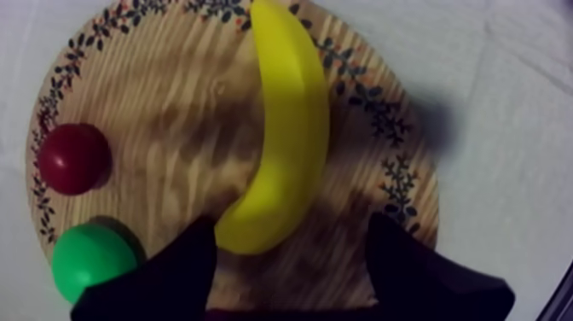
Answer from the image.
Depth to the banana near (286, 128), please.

Its depth is about 170 mm.

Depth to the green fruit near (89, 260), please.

Its depth is about 181 mm.

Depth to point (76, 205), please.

Its depth is about 234 mm.

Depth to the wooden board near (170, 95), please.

Its depth is about 215 mm.

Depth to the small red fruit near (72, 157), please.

Its depth is about 185 mm.

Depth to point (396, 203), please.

Its depth is about 203 mm.

